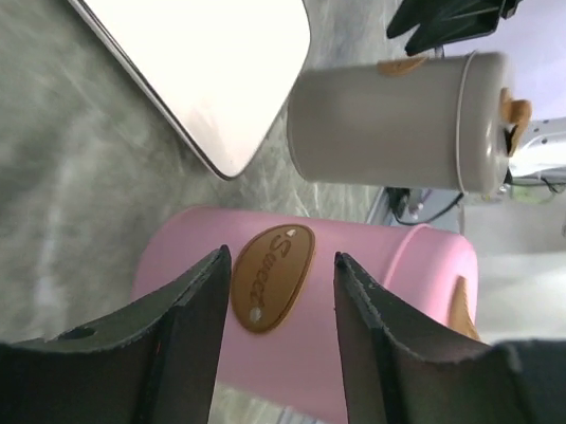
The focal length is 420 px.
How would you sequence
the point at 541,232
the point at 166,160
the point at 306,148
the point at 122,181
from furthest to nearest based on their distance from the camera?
1. the point at 541,232
2. the point at 306,148
3. the point at 166,160
4. the point at 122,181

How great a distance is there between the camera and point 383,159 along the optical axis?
31.8cm

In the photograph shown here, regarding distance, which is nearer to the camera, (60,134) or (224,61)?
(60,134)

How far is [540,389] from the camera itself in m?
0.030

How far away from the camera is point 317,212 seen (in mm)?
413

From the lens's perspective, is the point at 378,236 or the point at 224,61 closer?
the point at 378,236

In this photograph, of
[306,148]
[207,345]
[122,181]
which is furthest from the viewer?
[306,148]

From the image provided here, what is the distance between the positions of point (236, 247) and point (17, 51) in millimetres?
128

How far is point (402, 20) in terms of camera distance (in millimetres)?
350

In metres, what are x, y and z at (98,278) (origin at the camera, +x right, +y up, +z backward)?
(-0.094, -0.034, -0.215)

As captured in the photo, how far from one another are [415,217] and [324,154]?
13.62 inches

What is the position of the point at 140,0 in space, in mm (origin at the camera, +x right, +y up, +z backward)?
(-69, 102, -200)

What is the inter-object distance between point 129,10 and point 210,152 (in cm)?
7.9

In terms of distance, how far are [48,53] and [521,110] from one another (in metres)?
0.293

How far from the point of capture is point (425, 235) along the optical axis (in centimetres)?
19.5

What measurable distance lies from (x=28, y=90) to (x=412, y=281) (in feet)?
0.593

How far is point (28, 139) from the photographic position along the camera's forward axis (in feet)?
0.592

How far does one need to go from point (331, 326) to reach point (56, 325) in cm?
13.0

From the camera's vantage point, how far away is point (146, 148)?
0.764 ft

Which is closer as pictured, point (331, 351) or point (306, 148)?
point (331, 351)

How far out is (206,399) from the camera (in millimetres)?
117

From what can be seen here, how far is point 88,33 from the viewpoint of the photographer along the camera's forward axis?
198mm

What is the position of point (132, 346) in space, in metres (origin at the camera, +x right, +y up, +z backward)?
(-0.025, -0.022, -0.068)
